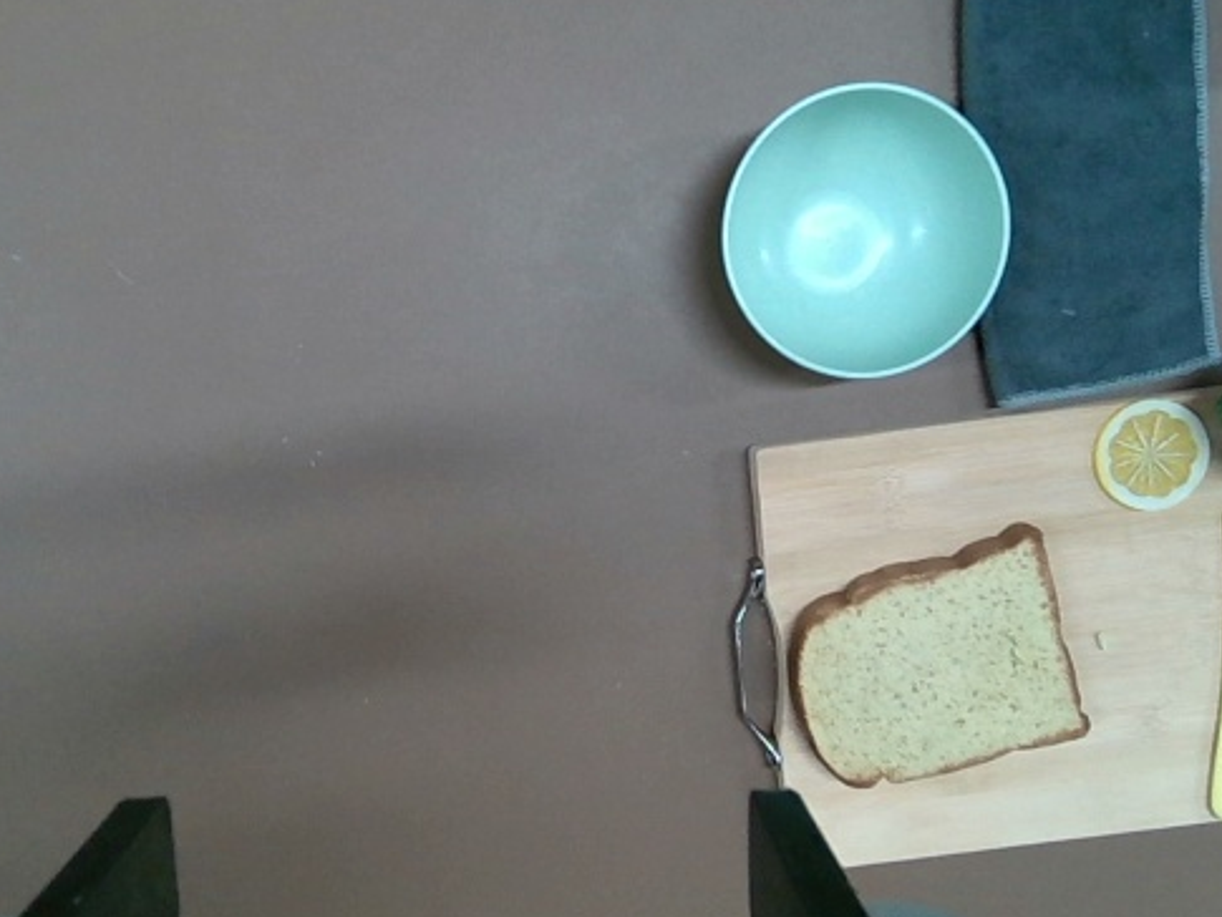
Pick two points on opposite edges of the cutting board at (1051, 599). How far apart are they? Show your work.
Real span: about 23.7 cm
Opposite edges: (1030, 414), (1078, 837)
Span in pixels = sqrt((1078 - 1030)^2 + (837 - 414)^2) = 426 px
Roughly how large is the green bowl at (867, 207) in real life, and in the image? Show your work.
Real span: about 13.4 cm
Opposite edges: (866, 84), (866, 376)
Span in pixels = 376 - 84 = 292 px
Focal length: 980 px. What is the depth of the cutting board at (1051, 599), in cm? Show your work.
Distance from the camera = focal length * real span / span in pixels = 980 * 23.7 / 426 = 54.5 cm
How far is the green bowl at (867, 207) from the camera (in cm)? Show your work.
Distance from the camera = focal length * real span / span in pixels = 980 * 13.4 / 292 = 45.0 cm
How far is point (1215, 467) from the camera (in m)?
0.503
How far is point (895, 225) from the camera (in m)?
0.479
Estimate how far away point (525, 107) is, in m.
0.487
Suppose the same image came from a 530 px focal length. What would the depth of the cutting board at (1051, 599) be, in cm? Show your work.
Distance from the camera = focal length * real span / span in pixels = 530 * 23.7 / 426 = 29.5 cm
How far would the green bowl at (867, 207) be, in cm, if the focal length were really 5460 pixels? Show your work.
Distance from the camera = focal length * real span / span in pixels = 5460 * 13.4 / 292 = 250.6 cm
